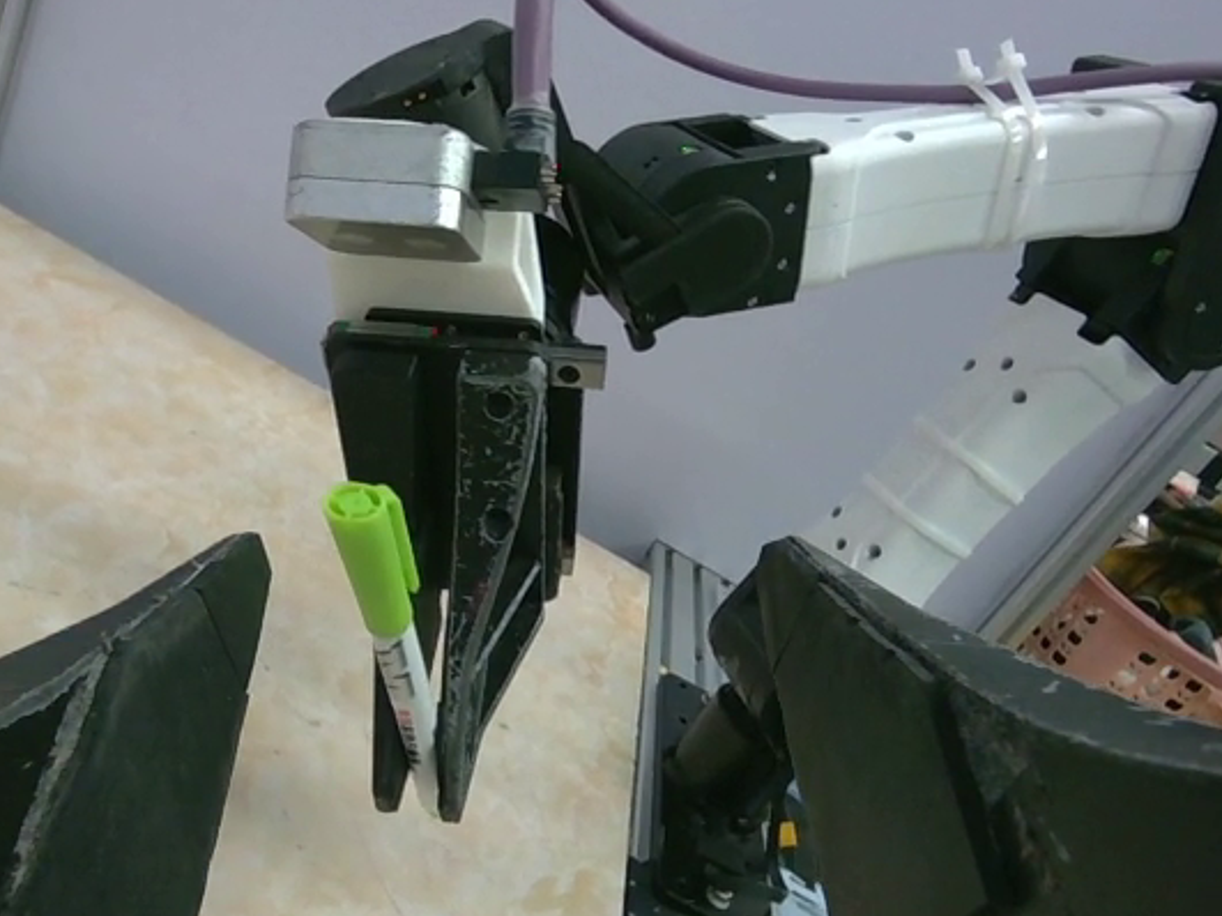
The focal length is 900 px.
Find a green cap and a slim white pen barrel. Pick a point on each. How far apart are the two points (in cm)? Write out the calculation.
Green cap: at (367, 514), depth ~ 17.3 cm
Slim white pen barrel: at (401, 668), depth ~ 20.8 cm
Offset across the image ~ 3.9 cm
Depth offset = 20.8 - 17.3 = 3.5 cm
Distance = sqrt(offset across the image**2 + depth offset**2) = sqrt(3.9**2 + 3.5**2) = 5.2 cm
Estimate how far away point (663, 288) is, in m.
0.316
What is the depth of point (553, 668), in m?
0.594
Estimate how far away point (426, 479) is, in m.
0.249
